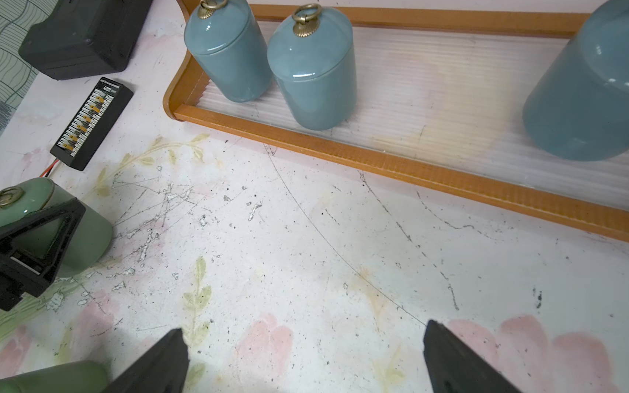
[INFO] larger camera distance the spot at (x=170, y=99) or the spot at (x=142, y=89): The spot at (x=142, y=89)
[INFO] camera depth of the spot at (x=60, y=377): 22.1 centimeters
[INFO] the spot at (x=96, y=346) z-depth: 27.0 centimeters
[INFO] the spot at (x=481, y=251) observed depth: 21.6 centimeters
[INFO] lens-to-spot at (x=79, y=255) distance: 27.2 centimeters
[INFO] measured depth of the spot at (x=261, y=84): 29.0 centimeters
